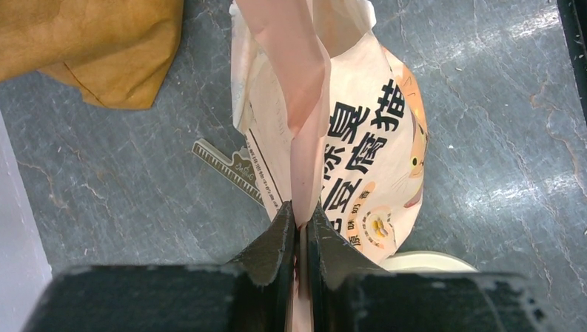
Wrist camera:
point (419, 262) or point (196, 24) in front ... Point (419, 262)
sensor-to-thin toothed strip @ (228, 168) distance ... 0.391 meters
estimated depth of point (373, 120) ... 0.182 meters
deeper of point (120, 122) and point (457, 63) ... Point (120, 122)
